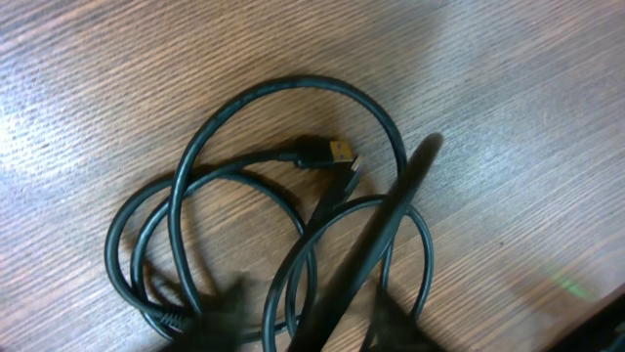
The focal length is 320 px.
- Is the gap between the camera and pixel column 494, row 279 smaller than 0.4 m? Yes or no?
- Yes
- Checking: how far is pixel column 396, row 24 from my camera right now? Use a full sentence.
- The camera sees pixel column 396, row 24 at a depth of 0.161 m.
- Along the viewing direction, how far away is pixel column 161, row 95? Use a full sentence.
- Judging by eye, pixel column 161, row 95 is 0.136 m from the camera.
- Can you tell me which is farther away, pixel column 343, row 330 or pixel column 151, row 275? Use a full sentence.
- Of pixel column 343, row 330 and pixel column 151, row 275, the more distant from the viewpoint is pixel column 343, row 330.
